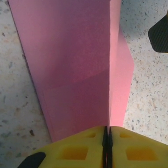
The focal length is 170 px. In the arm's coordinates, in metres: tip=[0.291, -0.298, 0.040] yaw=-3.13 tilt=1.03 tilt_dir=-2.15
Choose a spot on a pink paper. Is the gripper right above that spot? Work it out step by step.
Pink paper: at (74, 44)
Spot straight below the gripper: (77, 133)
Gap right in the image ≈ -0.009 m
Gap up in the image ≈ 0.060 m
Image right, in the arm's axes = (cos(yaw), sin(yaw)) = (cos(-3.13), sin(-3.13)) = (-1.000, -0.012)
Image up, in the arm's axes = (-sin(yaw), cos(yaw)) = (0.012, -1.000)
Move = gap right × image right + gap up × image up = -0.009 × (-1.000, -0.012) + 0.060 × (0.012, -1.000) = (0.010, -0.060) m
Target = tip + move = (0.291, -0.298) + (0.010, -0.060) = (0.301, -0.358) m
Length of the move = √(0.010² + (-0.060)²) = 0.061 m
Lined up (within 0.02 m)? 0.061 ≥ 0.02, so no
